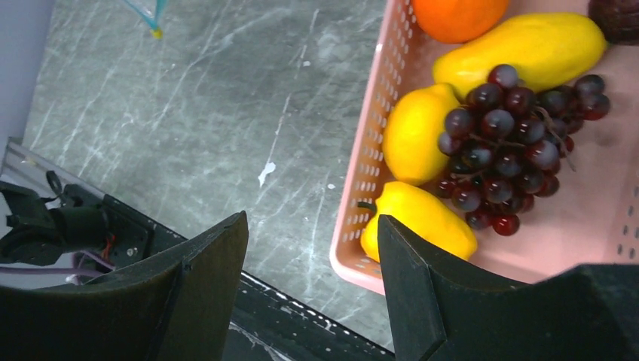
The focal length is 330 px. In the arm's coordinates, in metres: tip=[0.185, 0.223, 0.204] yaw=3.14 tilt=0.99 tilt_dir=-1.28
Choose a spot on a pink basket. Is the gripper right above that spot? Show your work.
Pink basket: at (579, 226)
Going straight down, the gripper lands at: (399, 208)
Offset right in the image ≈ 0.148 m
Offset up in the image ≈ -0.014 m
Image right, in the arm's axes = (cos(yaw), sin(yaw)) = (cos(3.14), sin(3.14)) = (-1.000, 0.002)
Image up, in the arm's axes = (-sin(yaw), cos(yaw)) = (-0.002, -1.000)
Move = offset right × image right + offset up × image up = 0.148 × (-1.000, 0.002) + (-0.014) × (-0.002, -1.000) = (-0.148, 0.014) m
Target = tip + move = (0.185, 0.223) + (-0.148, 0.014) = (0.037, 0.237) m
Distance to move = √((-0.148)² + 0.014²) = 0.149 m
Lined up (within 0.02 m)? 0.149 ≥ 0.02, so no
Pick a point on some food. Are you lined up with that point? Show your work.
Food: at (551, 43)
Going straight down, the gripper lands at: (399, 208)
Offset right in the image ≈ 0.123 m
Offset up in the image ≈ 0.122 m
Image right, in the arm's axes = (cos(yaw), sin(yaw)) = (cos(3.14), sin(3.14)) = (-1.000, 0.002)
Image up, in the arm's axes = (-sin(yaw), cos(yaw)) = (-0.002, -1.000)
Move = offset right × image right + offset up × image up = 0.123 × (-1.000, 0.002) + 0.122 × (-0.002, -1.000) = (-0.123, -0.122) m
Target = tip + move = (0.185, 0.223) + (-0.123, -0.122) = (0.062, 0.101) m
Distance to move = √((-0.123)² + (-0.122)²) = 0.173 m
Lined up (within 0.02 m)? 0.173 ≥ 0.02, so no
